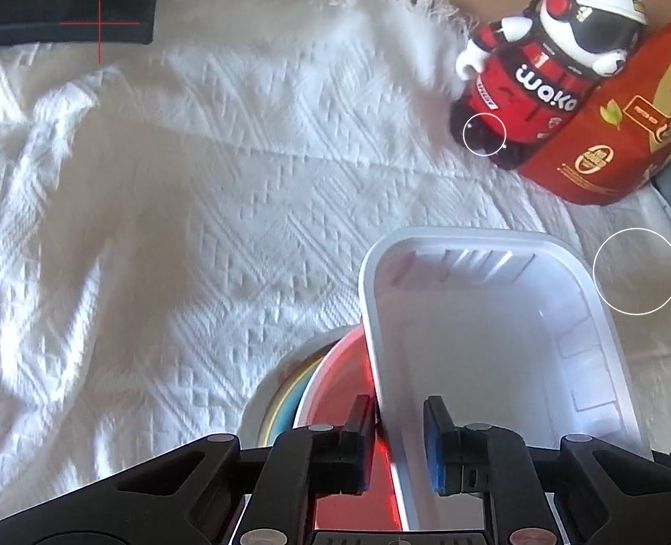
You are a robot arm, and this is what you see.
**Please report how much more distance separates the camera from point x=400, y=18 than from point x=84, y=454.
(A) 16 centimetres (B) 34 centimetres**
A

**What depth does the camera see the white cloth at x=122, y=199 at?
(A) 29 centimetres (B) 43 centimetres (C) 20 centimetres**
A

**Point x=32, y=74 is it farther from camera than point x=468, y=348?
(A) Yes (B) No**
A

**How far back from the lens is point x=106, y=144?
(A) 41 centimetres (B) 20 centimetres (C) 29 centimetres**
C

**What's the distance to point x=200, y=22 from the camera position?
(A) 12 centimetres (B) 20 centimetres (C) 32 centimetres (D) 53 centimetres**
C

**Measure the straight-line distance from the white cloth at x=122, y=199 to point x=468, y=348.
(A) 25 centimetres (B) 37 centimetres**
A

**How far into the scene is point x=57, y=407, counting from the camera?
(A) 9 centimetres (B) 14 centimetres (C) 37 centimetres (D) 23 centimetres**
D

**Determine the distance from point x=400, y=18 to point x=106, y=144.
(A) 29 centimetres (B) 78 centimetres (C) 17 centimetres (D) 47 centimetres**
A

